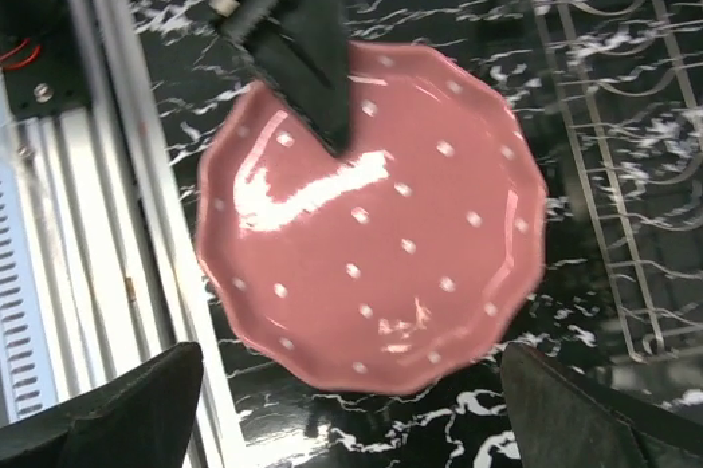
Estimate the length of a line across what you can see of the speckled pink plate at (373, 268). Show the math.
Actual size ≈ 19.2 cm
Edges: (219, 294), (524, 142)
Size in the image = √((524 - 219)² + (294 - 142)²) = 341 px
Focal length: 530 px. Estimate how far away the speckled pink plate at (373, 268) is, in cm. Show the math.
Depth = focal length × actual size / size in the image = 530 × 19.2 / 341 = 29.8 cm
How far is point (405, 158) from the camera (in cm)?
30.6
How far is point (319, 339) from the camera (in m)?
0.318
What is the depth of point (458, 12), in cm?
48.9
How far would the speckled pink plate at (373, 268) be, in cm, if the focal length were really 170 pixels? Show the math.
Depth = focal length × actual size / size in the image = 170 × 19.2 / 341 = 9.6 cm
